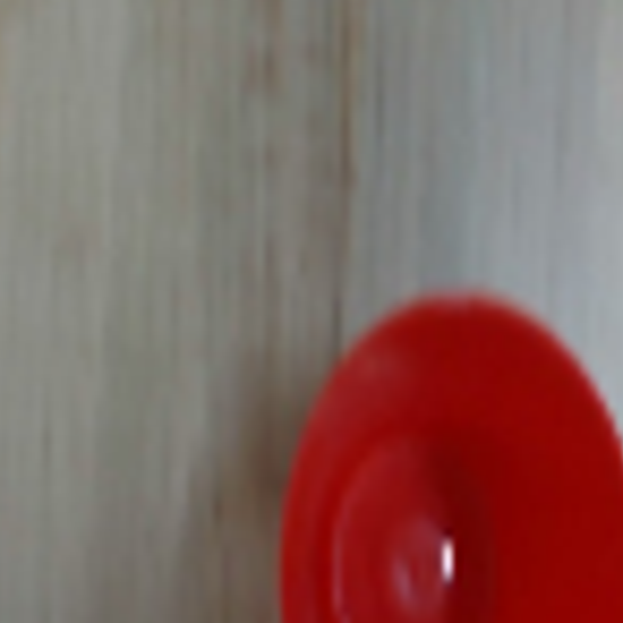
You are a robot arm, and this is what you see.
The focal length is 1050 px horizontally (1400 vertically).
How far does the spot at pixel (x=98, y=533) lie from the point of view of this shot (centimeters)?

~30.4 centimeters

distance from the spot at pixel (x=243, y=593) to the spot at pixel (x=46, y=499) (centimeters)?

~6.1 centimeters

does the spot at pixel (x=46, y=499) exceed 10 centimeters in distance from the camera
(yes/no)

Yes

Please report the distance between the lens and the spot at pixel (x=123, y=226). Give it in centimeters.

~31.1 centimeters

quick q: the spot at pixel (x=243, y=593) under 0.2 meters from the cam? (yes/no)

No

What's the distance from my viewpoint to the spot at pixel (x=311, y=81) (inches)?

~12.2 inches

